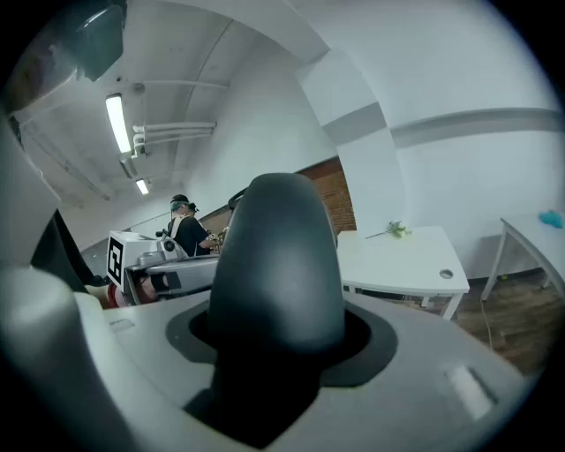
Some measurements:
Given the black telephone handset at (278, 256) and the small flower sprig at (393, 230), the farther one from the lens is the small flower sprig.
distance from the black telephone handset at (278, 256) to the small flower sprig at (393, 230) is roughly 1033 millimeters
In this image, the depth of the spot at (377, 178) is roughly 777 millimeters.
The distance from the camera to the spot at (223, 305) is 64 millimeters.
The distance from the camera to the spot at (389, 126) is 620 millimeters.
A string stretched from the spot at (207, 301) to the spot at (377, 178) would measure 1060 millimeters.
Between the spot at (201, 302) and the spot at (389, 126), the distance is 1171 millimeters.
